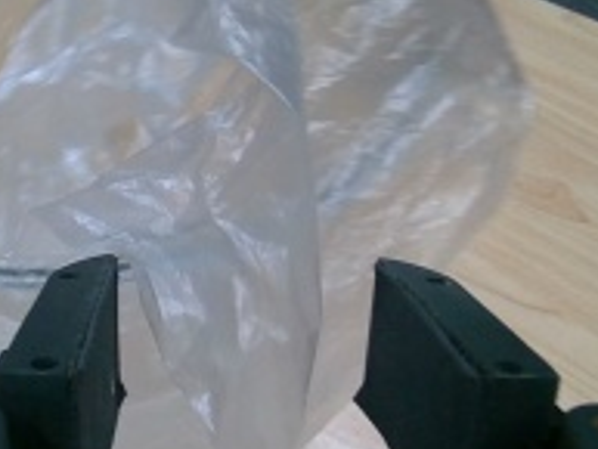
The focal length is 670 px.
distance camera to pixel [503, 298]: 32 centimeters
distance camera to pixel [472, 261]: 33 centimeters
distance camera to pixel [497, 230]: 35 centimeters
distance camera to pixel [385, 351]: 10 centimeters
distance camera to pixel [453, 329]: 8 centimeters
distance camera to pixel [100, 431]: 8 centimeters
